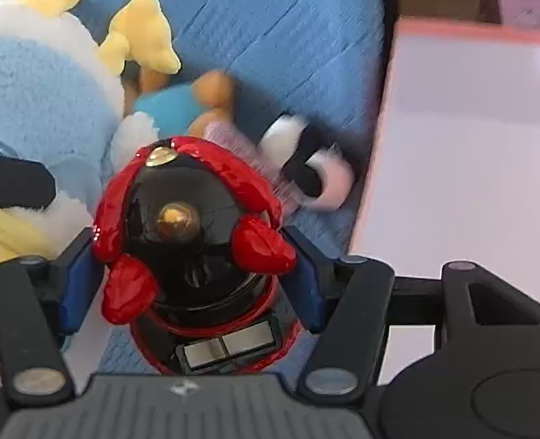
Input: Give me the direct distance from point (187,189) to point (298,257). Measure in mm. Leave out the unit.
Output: 30
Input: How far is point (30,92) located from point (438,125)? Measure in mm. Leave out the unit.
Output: 406
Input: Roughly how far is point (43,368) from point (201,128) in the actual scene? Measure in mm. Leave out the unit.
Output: 413
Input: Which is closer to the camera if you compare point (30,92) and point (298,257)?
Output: point (298,257)
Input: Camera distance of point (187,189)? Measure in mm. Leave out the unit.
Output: 115
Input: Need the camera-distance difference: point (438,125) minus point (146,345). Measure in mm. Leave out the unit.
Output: 351
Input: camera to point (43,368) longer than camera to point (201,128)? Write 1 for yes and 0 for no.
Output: 0
